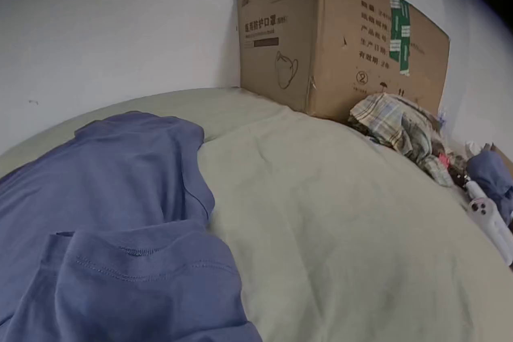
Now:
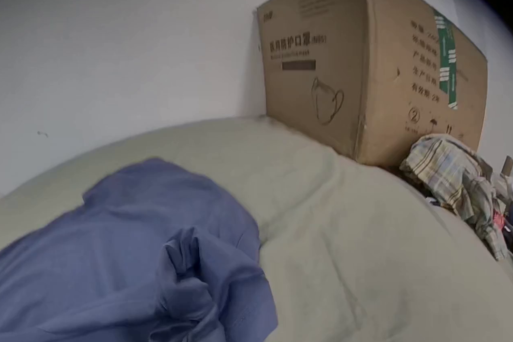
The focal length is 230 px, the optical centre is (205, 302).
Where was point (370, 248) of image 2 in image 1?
[297, 147]
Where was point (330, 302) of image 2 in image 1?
[256, 164]
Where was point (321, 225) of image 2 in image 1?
[259, 137]
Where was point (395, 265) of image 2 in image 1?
[317, 156]
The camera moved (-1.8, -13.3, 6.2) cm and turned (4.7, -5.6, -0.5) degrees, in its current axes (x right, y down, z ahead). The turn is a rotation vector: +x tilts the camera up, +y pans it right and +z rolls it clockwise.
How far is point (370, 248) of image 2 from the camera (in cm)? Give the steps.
In image 1: (297, 147)
Lens distortion: too large to triangulate
Depth by eye ~ 19.3 cm
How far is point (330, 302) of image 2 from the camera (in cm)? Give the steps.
In image 1: (256, 164)
Lens distortion: too large to triangulate
Depth by eye ~ 16.4 cm
